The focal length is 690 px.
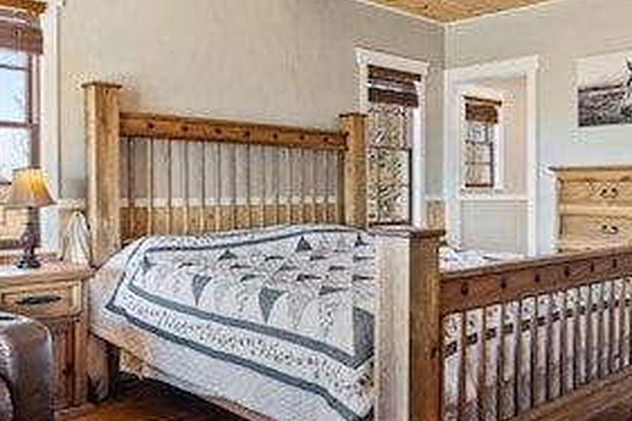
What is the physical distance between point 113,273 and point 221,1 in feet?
6.32

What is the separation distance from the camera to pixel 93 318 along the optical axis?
3.64m

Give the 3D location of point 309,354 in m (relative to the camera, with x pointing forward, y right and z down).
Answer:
(2.32, -0.02, 0.48)

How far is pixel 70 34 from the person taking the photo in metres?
3.85

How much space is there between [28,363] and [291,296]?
937 mm

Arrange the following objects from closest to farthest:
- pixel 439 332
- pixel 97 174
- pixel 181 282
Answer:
pixel 439 332
pixel 181 282
pixel 97 174

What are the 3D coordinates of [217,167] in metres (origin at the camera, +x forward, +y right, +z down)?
(4.41, -0.62, -0.27)

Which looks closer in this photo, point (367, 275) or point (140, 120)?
point (367, 275)

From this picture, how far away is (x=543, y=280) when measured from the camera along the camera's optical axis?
97.7 inches

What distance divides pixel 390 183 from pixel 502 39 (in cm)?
148

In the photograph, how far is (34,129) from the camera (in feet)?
12.6

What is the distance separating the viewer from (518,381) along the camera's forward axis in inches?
95.8

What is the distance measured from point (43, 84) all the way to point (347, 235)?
1949 mm

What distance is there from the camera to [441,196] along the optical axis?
19.5 ft

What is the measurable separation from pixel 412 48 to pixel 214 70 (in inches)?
76.9

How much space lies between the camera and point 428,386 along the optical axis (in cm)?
201

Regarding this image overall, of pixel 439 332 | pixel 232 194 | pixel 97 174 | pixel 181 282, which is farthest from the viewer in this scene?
pixel 232 194

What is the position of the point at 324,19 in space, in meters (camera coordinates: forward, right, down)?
(5.04, 0.08, -1.40)

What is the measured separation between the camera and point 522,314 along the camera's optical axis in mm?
2449

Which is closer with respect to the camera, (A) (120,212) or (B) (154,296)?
(B) (154,296)

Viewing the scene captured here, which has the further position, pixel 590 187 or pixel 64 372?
pixel 590 187

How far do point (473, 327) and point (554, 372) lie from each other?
51cm

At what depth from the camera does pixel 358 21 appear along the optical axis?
5.26 metres
